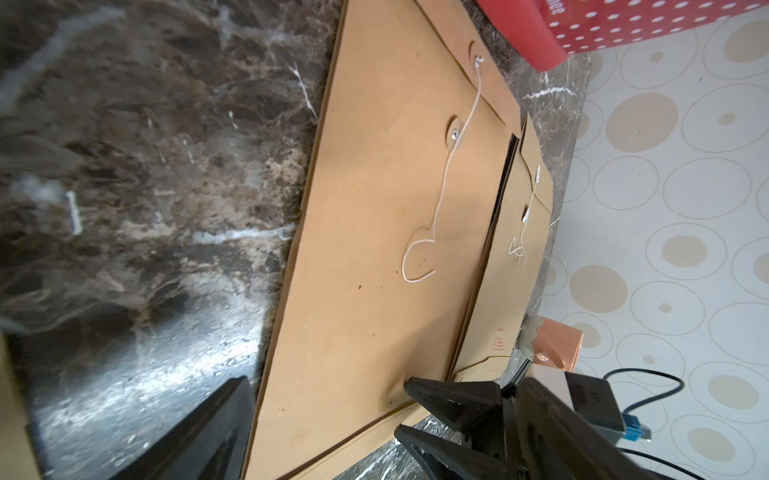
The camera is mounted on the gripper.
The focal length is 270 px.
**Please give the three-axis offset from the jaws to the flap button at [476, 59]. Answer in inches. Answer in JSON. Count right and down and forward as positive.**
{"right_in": 3.1, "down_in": -4.4, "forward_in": 7.8}

